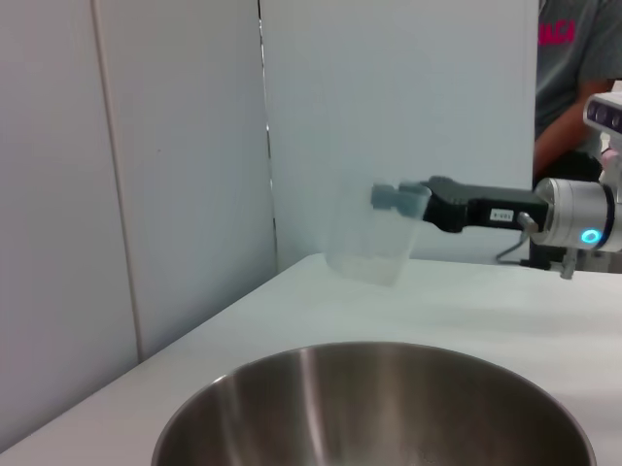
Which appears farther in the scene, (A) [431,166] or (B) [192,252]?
(A) [431,166]

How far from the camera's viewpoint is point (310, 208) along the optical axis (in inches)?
36.97

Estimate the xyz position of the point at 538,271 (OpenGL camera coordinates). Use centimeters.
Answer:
(32.0, -4.9, -81.5)

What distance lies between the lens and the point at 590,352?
570 millimetres

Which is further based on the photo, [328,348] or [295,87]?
[295,87]

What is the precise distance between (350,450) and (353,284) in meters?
0.416

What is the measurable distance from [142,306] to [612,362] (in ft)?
1.510

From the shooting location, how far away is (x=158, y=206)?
2.107ft

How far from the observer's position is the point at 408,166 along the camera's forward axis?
870mm

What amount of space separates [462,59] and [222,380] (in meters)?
0.604

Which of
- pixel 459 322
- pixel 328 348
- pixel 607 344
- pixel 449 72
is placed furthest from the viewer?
pixel 449 72

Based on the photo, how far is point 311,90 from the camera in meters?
0.884

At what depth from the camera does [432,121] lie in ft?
2.752

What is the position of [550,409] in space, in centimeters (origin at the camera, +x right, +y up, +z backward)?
(13.2, -9.3, -32.1)

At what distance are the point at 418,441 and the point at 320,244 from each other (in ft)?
1.906

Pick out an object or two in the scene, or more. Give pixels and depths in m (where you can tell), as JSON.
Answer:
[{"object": "grey shirt", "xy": [573, 79], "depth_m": 1.306}, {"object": "cup", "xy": [375, 238]}]

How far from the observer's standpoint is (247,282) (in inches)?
34.08

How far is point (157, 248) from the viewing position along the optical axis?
64.4cm
